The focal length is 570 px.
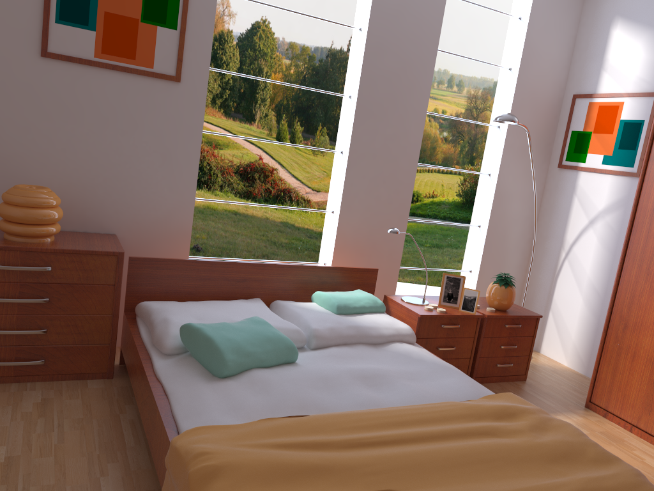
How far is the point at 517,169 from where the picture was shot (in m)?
4.02

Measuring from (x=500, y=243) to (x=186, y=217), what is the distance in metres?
2.27

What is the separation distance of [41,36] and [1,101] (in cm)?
35

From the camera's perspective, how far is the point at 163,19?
283 cm

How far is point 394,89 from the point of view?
3.47m

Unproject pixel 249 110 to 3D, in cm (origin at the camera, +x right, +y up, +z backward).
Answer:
(-72, 125, -522)

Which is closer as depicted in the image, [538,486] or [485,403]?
[538,486]

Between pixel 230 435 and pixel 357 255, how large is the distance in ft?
6.64

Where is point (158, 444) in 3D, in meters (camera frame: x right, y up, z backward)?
(-0.56, -0.66, -1.87)

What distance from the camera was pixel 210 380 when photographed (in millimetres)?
2111

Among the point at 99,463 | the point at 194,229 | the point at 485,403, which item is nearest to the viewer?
the point at 99,463

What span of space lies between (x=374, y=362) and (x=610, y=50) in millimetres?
2722

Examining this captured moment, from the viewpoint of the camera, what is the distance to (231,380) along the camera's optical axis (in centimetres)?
211

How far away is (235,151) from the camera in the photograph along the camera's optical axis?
17.2 feet

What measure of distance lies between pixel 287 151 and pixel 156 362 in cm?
349

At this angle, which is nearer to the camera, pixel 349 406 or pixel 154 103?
pixel 349 406

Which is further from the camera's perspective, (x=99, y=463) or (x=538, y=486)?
(x=99, y=463)

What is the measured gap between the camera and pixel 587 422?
3.02 meters

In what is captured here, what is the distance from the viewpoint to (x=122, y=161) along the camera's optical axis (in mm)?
2892

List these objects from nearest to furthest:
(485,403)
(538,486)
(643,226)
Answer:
(538,486), (485,403), (643,226)

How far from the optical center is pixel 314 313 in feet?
9.38

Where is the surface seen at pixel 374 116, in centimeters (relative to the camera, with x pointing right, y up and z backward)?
(29, 78, -345)

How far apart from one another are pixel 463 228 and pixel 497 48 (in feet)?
5.98
